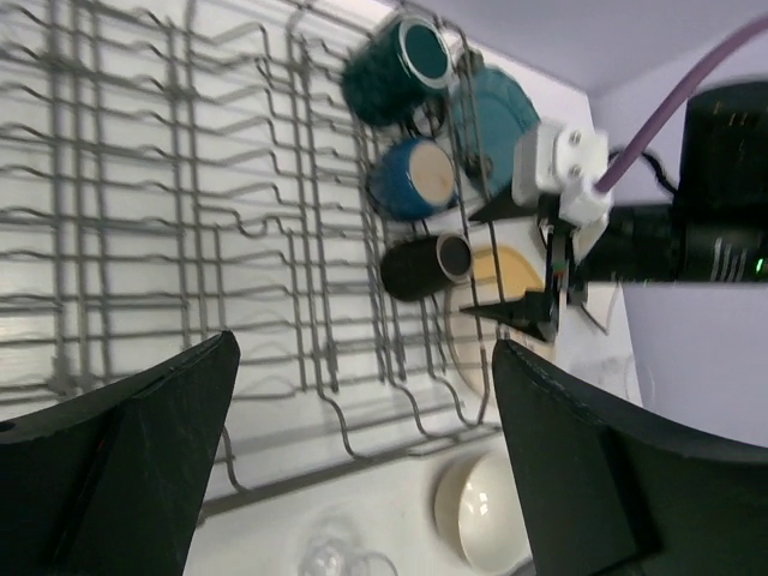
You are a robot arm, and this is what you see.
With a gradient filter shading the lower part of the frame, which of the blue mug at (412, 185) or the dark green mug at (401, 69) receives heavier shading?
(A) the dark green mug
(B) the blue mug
B
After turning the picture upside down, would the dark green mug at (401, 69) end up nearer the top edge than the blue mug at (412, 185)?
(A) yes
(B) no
B
